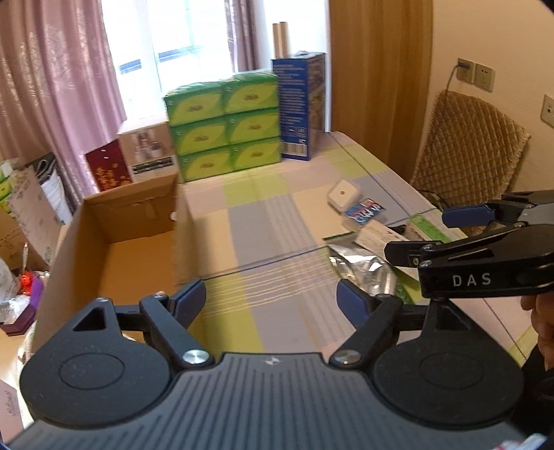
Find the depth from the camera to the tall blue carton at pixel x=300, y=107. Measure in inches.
23.5 in

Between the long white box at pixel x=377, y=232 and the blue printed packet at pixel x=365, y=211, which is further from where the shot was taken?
The blue printed packet

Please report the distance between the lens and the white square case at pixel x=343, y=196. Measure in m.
0.505 m

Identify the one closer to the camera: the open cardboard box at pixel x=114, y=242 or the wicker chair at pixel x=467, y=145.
The open cardboard box

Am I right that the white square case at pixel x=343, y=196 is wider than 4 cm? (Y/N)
Y

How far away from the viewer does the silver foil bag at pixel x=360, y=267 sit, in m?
0.365 m

